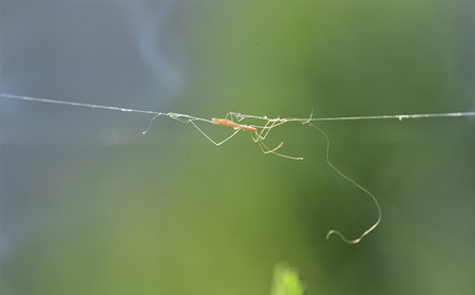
Prompt: What is the longest measurement of the long-legged spider at (253, 131)?
Response: 18 mm

